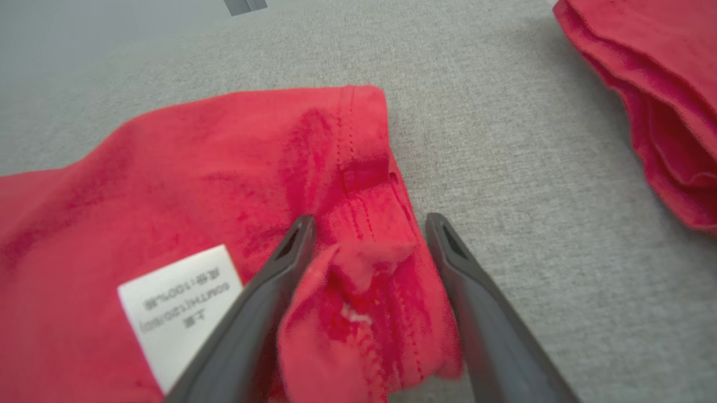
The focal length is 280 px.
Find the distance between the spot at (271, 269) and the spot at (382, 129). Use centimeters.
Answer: Around 6.0cm
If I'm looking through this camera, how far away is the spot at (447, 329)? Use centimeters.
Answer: Around 7.9cm
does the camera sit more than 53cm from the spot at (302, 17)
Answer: No
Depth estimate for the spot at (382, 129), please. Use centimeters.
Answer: Around 10.0cm
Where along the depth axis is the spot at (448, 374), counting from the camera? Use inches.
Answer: Around 3.1in
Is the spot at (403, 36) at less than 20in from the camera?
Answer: Yes
